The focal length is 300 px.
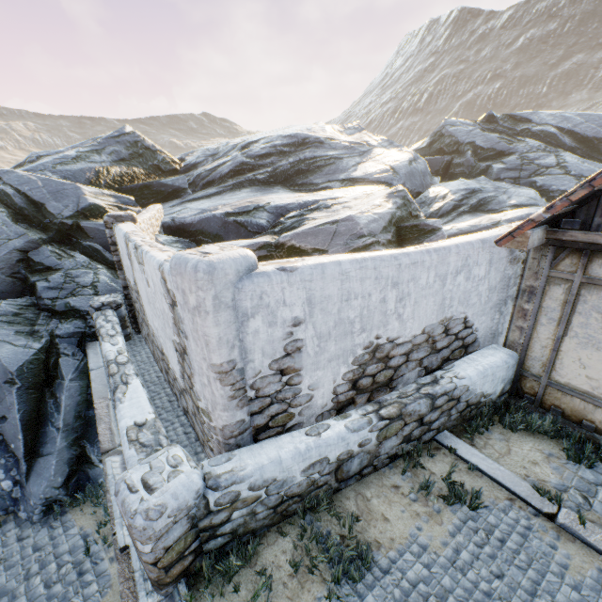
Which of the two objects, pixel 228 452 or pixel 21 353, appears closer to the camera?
pixel 228 452

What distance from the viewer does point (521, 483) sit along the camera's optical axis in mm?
3980

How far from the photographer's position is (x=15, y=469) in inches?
289

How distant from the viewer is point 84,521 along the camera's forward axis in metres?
6.99

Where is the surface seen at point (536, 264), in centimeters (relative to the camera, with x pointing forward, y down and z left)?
(463, -56, -362)

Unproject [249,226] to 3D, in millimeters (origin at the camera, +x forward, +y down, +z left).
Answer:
(10977, -2727, 1869)

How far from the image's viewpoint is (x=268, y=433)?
3.81 meters

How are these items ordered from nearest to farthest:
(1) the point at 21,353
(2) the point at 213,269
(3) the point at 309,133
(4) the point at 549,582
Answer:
(2) the point at 213,269
(4) the point at 549,582
(1) the point at 21,353
(3) the point at 309,133

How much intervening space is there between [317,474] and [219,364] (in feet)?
6.35

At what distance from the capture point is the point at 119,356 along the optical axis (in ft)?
18.7

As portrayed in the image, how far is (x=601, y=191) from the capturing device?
3.66 meters

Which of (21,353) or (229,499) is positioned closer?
(229,499)

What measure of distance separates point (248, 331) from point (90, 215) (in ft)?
31.9

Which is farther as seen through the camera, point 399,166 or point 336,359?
point 399,166

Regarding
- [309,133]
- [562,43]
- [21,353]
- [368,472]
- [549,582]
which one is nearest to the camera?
[549,582]

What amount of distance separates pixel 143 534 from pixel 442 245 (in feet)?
15.5

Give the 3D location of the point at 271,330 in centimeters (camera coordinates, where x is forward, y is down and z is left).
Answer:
(333, 33, 33)

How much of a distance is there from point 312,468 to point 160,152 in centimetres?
1869

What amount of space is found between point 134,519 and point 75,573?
5.75 metres

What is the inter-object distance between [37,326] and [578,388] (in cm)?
1160

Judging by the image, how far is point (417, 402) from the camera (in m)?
4.30

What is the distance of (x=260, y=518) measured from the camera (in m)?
3.52

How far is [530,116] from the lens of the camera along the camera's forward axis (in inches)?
761
